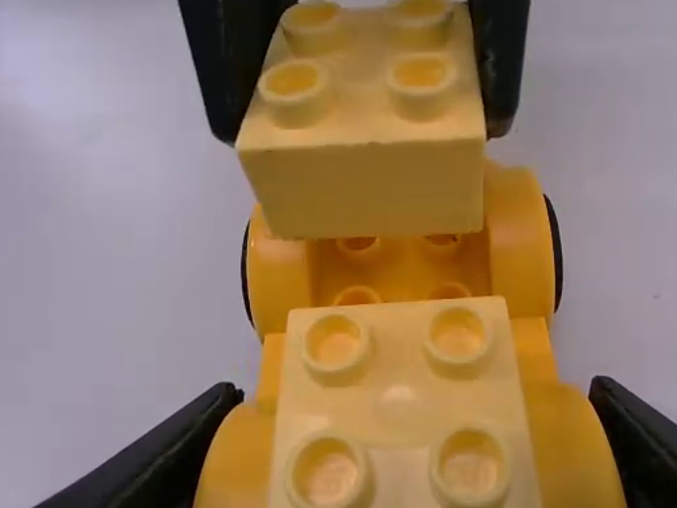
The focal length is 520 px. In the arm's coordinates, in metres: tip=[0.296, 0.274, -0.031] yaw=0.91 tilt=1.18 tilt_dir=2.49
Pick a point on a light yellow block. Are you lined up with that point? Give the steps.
Light yellow block: at (402, 433)
Going straight down, the gripper lands at: (415, 410)
Gap right in the image ≈ 0.000 m
Gap up in the image ≈ -0.014 m
Image right, in the arm's axes = (cos(yaw), sin(yaw)) = (cos(0.91), sin(0.91)) = (0.614, 0.790)
Image up, in the arm's axes = (-sin(yaw), cos(yaw)) = (-0.790, 0.614)
Move = gap right × image right + gap up × image up = 0.000 × (0.614, 0.790) + (-0.014) × (-0.790, 0.614) = (0.011, -0.009) m
Goal = tip + move = (0.296, 0.274) + (0.011, -0.009) = (0.307, 0.265) m
Distance to move = √(0.011² + (-0.009)²) = 0.014 m
Lined up (within 0.02 m)? 0.014 < 0.02, so yes
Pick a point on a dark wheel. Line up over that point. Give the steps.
Dark wheel: at (552, 214)
Going straight down, the gripper lands at: (415, 410)
Gap right in the image ≈ 0.028 m
Gap up in the image ≈ 0.032 m
Image right, in the arm's axes = (cos(yaw), sin(yaw)) = (cos(0.91), sin(0.91)) = (0.614, 0.790)
Image up, in the arm's axes = (-sin(yaw), cos(yaw)) = (-0.790, 0.614)
Move = gap right × image right + gap up × image up = 0.028 × (0.614, 0.790) + 0.032 × (-0.790, 0.614) = (-0.008, 0.042) m
Goal = tip + move = (0.296, 0.274) + (-0.008, 0.042) = (0.288, 0.316) m
Distance to move = √((-0.008)² + 0.042²) = 0.043 m
Lined up already (within 0.02 m)? 0.043 ≥ 0.02, so no
